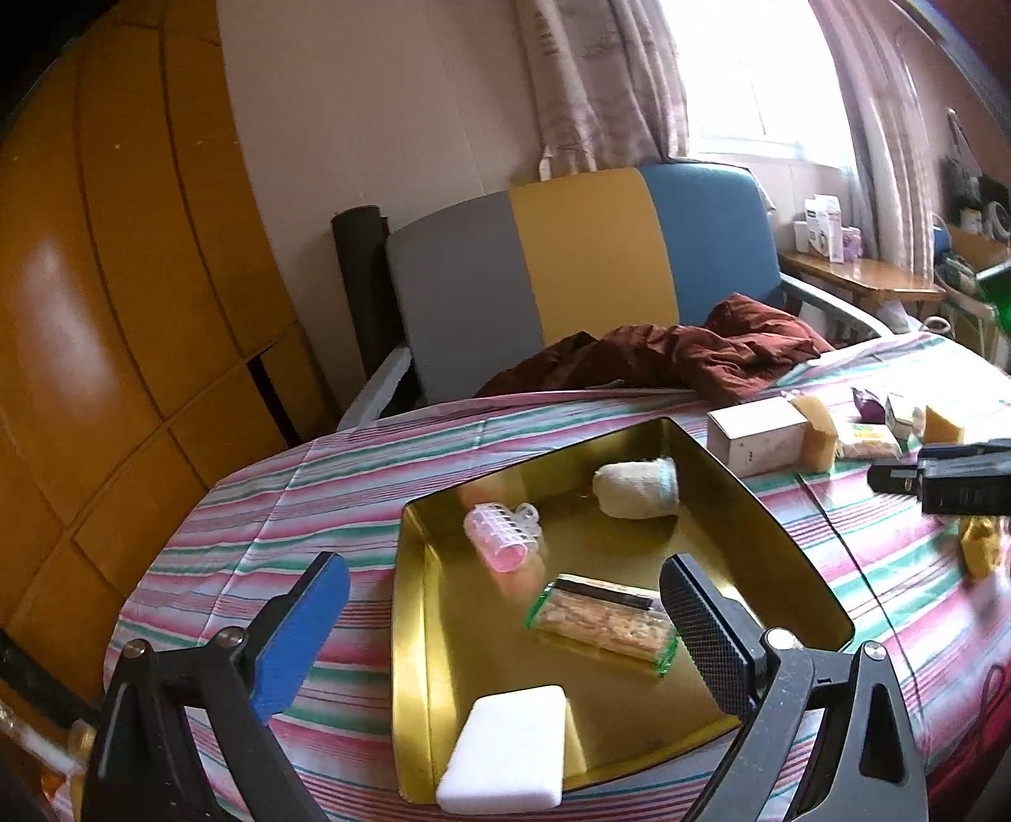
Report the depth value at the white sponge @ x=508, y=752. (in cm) 17.1 cm.
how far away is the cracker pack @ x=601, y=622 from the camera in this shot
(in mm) Roughly 238 mm.
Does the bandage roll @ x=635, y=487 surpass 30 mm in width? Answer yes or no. yes
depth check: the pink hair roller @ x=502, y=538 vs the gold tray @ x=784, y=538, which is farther Probably the pink hair roller.
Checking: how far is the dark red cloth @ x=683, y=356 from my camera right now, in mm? Somewhere near 451 mm.
